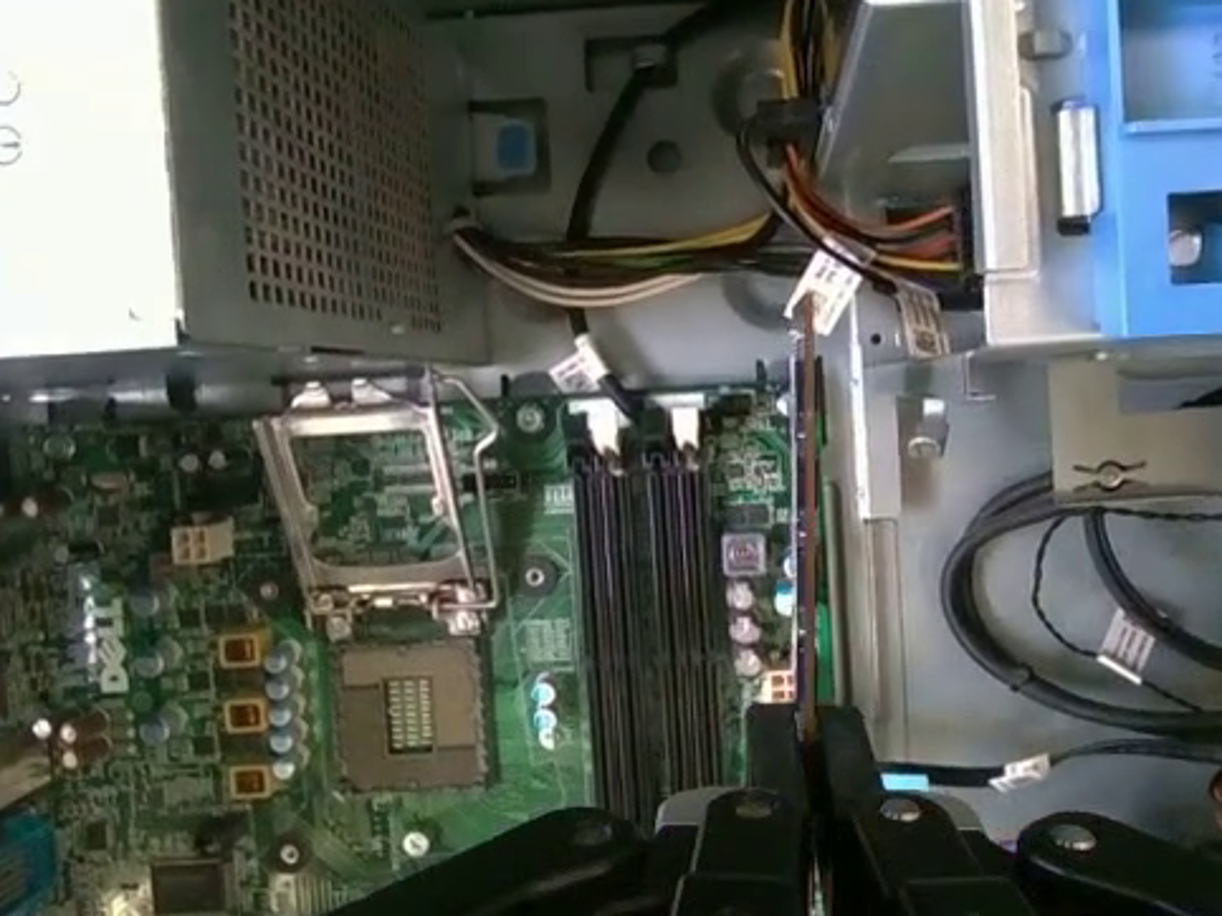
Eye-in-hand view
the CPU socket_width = 4.0 cm
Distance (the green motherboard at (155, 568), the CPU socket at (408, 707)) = 7.9 cm
